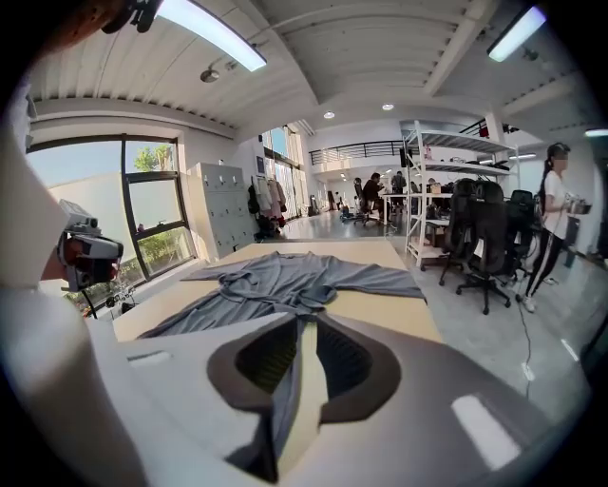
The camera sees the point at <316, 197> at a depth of 6.43 m.
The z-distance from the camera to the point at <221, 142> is 2.31 m.
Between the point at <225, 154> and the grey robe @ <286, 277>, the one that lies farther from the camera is the point at <225, 154>.
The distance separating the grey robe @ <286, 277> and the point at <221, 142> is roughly 3.28 m.
